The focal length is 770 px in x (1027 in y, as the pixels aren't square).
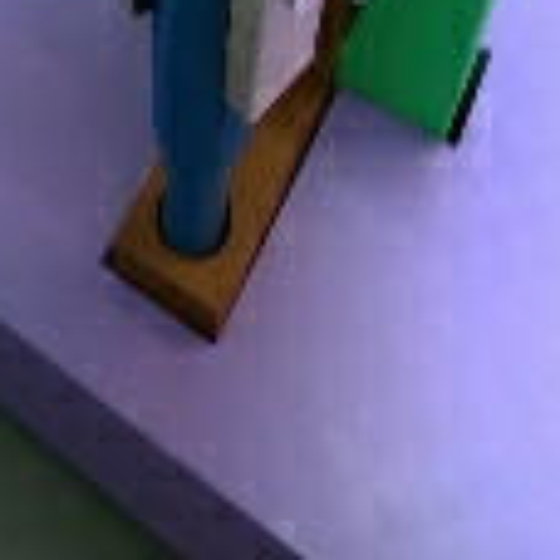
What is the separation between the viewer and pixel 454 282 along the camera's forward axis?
203 mm

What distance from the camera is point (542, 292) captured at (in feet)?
0.67

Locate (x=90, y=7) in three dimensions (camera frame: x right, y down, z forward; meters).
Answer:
(-0.058, -0.063, 0.229)

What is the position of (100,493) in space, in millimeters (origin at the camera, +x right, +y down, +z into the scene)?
(-52, 47, 224)

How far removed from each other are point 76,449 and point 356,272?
84mm

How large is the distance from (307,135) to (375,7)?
31mm

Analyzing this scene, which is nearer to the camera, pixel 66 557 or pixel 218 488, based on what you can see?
pixel 218 488

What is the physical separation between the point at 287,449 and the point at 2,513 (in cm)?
9.2

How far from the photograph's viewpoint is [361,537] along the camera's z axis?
0.17 meters

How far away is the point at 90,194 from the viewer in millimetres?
202

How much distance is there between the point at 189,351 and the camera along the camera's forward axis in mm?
187

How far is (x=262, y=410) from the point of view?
7.21 inches

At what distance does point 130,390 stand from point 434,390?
7.2cm

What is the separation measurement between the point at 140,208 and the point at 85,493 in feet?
0.24

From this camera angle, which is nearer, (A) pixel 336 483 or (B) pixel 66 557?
(A) pixel 336 483

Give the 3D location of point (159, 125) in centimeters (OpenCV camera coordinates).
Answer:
(-2.6, -2.5, 16.1)

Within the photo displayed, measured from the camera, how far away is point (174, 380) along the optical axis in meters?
0.18

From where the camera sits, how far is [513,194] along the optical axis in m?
0.22

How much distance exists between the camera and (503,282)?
0.673 feet

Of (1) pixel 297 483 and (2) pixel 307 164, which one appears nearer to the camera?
(1) pixel 297 483

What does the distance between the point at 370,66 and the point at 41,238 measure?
0.319ft
